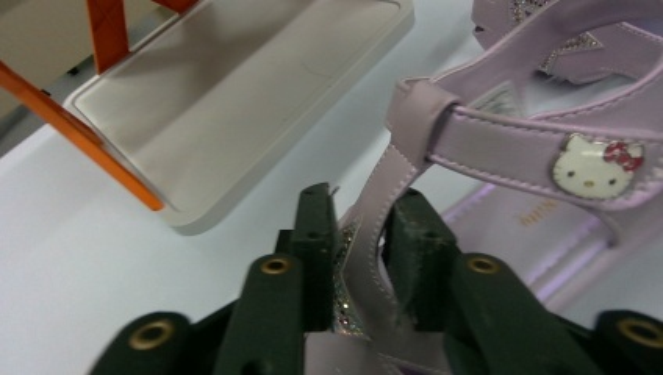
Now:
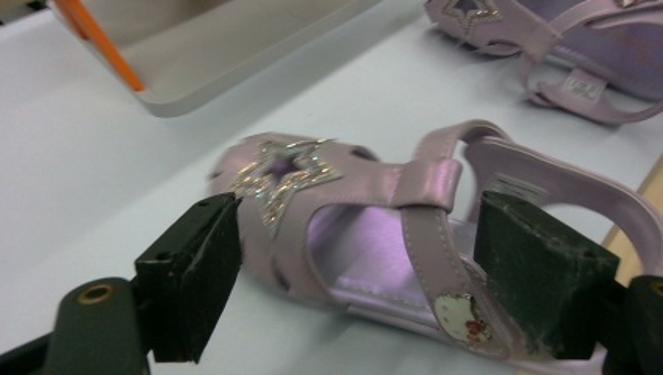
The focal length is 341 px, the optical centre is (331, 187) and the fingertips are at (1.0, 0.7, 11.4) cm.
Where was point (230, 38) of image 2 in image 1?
[248, 116]
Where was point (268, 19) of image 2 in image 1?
[286, 82]
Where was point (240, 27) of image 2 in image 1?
[256, 99]
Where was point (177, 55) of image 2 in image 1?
[193, 151]
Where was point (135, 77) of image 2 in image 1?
[150, 198]
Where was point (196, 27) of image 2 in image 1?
[209, 108]
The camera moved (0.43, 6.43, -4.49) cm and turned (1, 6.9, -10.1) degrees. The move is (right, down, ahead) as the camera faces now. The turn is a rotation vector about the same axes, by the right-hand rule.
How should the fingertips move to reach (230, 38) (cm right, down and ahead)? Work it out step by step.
Same point in image 1: (248, 116)
Lens distortion: small
Corrected for the turn = (248, 116) rotated by (-1, -6.9, 10.1) degrees = (218, 102)
Disparity in y = 102 − 38 = 64 px
Pixels from centre = 102 − 187 = -85 px
Depth = (focal length × move down − pixels from centre × move ahead) ÷ disparity = (341 × 6.43 − (-85) × (-4.49)) ÷ 64 = (2192.63 − 381.65) ÷ 64 = 1810.98 ÷ 64 = 28.3 cm
Right of the camera ≈ -8.5 cm
Down from the camera ≈ -12.5 cm
Offset = (right, down, depth) − fingertips = (-8.5, -12.5, 28.3) − (1.0, 0.7, 11.4) = (-9.5, -13.2, 16.9) cm
Would closing now pinch that exact spot? no
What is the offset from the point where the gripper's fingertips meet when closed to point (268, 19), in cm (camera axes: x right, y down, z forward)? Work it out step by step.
Same point in image 1: (286, 82)
Lens distortion: small
Corrected for the turn = (286, 82) rotated by (-1, -6.9, 10.1) degrees = (263, 76)
Disparity in y = 76 − 19 = 57 px
Pixels from centre = 76 − 187 = -111 px
Depth = (focal length × move down − pixels from centre × move ahead) ÷ disparity = (341 × 6.43 − (-111) × (-4.49)) ÷ 57 = (2192.63 − 498.39) ÷ 57 = 1694.24 ÷ 57 = 29.7 cm
Right of the camera ≈ -5.6 cm
Down from the camera ≈ -14.8 cm
Offset = (right, down, depth) − fingertips = (-5.6, -14.8, 29.7) − (1.0, 0.7, 11.4) = (-6.6, -15.5, 18.3) cm
Would closing now pinch that exact spot? no
